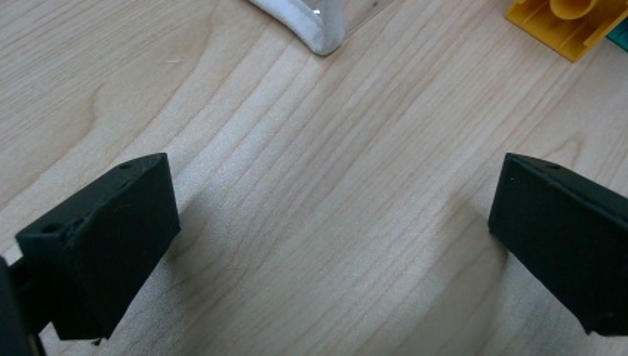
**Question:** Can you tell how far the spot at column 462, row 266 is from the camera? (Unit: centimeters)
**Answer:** 9.3 cm, roughly.

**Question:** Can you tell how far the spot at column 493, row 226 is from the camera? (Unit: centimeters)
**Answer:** 9.4 cm, roughly.

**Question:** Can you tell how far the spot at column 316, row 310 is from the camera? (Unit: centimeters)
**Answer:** 8.8 cm, roughly.

